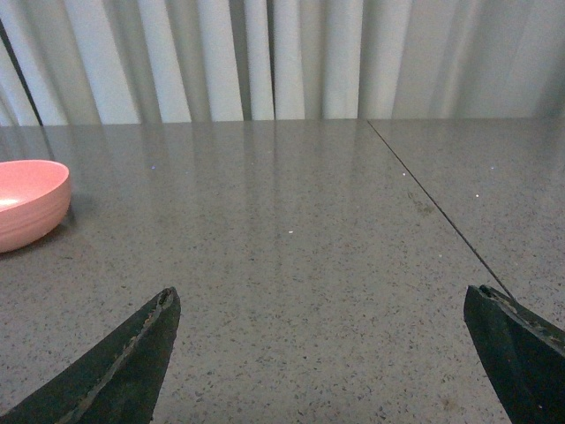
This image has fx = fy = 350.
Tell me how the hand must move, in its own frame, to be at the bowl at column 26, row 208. Left 22.4 cm / down 7.1 cm / forward 18.1 cm
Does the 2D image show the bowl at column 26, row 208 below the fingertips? No
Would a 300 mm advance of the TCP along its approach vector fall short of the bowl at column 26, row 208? No
